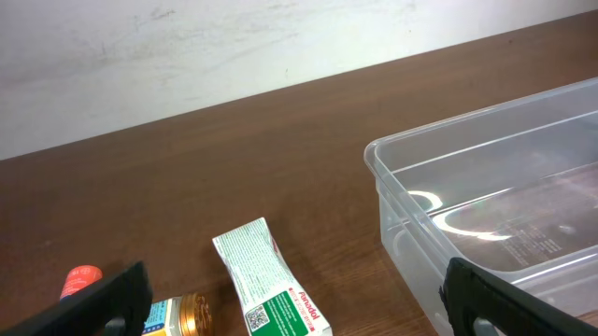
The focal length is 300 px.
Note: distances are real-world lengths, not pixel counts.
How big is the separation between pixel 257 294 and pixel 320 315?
0.05 m

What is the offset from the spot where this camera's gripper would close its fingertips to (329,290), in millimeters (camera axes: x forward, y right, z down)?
(153, 24, 66)

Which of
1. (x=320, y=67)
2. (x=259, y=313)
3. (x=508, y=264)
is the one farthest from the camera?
(x=320, y=67)

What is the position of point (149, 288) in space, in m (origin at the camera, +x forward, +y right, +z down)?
(0.097, -0.049, 0.039)

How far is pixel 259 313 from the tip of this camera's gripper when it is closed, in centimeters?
13.5

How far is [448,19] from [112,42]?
2.064ft

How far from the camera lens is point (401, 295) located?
236 mm

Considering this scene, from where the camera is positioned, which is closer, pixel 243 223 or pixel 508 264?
pixel 508 264

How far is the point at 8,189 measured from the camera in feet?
1.52

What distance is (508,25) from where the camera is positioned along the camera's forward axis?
2.150 feet

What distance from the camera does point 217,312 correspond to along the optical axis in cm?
24.8

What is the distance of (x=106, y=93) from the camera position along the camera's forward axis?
528mm

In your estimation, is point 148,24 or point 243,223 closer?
point 243,223

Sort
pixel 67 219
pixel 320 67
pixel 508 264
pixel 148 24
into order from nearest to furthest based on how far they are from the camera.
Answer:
pixel 508 264 < pixel 67 219 < pixel 148 24 < pixel 320 67

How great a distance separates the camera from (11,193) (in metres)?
0.45

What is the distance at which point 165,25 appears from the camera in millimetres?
494

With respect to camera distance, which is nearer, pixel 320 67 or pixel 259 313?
pixel 259 313

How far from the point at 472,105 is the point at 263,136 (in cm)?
31.4

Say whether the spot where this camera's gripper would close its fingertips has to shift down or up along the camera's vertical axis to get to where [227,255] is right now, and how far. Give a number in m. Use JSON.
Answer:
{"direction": "down", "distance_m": 0.040}

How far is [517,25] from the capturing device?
0.66m

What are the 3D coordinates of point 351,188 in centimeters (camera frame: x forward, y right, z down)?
(34.3, 5.8, 2.2)

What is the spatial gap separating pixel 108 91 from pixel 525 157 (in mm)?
615

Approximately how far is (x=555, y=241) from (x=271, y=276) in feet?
0.78

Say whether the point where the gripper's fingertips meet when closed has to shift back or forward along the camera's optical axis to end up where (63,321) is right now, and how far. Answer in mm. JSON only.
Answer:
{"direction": "back", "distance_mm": 34}

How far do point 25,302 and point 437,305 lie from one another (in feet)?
1.20

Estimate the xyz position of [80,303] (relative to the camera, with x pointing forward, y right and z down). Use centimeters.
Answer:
(6.7, -4.9, 3.0)

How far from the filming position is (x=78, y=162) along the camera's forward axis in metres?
0.49
